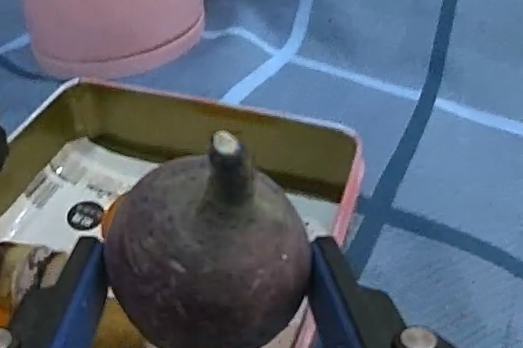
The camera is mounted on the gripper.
Before the grasp: does the round purple fruit fit within a 10 centimetres grip aperture? Yes or no?
Yes
From where this photo was taken, how far away is the round purple fruit? Tell me briefly.
9.5 centimetres or so.
